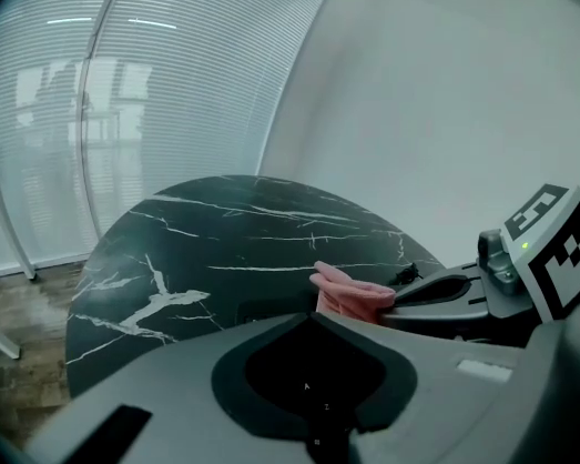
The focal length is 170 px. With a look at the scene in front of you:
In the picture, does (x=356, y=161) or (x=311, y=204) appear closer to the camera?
(x=311, y=204)

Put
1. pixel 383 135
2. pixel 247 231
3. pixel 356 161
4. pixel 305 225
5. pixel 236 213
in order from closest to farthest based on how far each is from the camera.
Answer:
1. pixel 247 231
2. pixel 236 213
3. pixel 305 225
4. pixel 383 135
5. pixel 356 161

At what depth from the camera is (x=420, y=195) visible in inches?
26.55

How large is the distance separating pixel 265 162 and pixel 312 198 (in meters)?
0.777

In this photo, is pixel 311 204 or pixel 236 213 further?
pixel 311 204

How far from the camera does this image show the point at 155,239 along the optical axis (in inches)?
7.52

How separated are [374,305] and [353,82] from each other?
4.102ft

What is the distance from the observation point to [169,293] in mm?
144

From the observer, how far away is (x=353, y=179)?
950 millimetres

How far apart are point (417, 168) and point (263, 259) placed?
0.873 m

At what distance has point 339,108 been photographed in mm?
902

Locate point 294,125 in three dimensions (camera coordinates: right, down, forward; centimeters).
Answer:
(1.7, -72.9, 103.4)

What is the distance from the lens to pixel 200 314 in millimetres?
139

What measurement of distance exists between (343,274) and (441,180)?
2.703 feet

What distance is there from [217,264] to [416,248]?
54.7 centimetres

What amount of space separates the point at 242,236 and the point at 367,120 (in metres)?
1.001

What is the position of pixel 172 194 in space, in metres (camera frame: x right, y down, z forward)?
(-0.225, -0.069, 0.286)

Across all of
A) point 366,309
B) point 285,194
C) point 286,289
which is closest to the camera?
point 366,309

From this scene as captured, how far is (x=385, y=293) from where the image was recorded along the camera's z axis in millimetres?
138

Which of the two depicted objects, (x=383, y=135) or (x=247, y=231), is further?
(x=383, y=135)

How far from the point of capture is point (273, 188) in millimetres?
470

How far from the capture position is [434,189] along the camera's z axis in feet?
2.033

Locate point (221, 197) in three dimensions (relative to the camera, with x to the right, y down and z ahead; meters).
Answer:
(-0.144, -0.072, 0.337)
